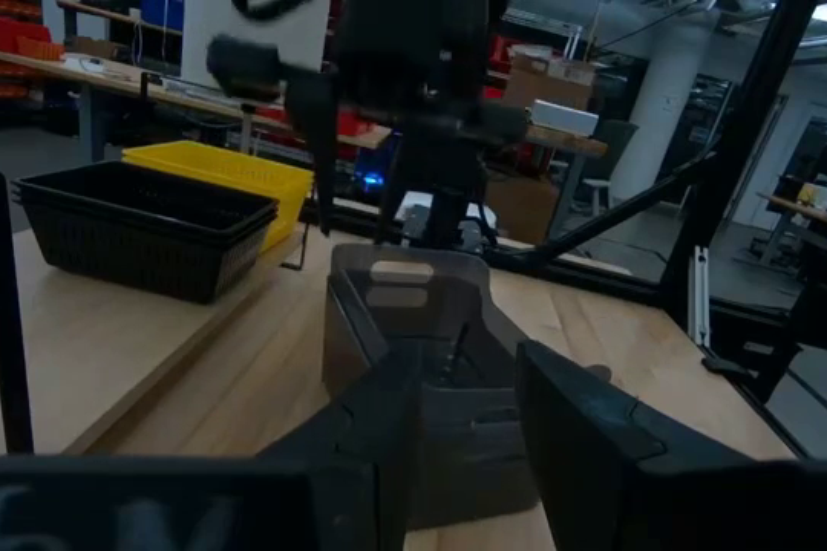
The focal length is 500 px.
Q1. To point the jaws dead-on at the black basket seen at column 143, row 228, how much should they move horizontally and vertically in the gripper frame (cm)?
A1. left by 21.1; down by 2.8

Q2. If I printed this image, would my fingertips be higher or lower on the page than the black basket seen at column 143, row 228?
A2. lower

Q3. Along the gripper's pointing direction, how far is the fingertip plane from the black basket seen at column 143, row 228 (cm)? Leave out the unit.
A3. 23.6

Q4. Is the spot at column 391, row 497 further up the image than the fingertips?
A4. no

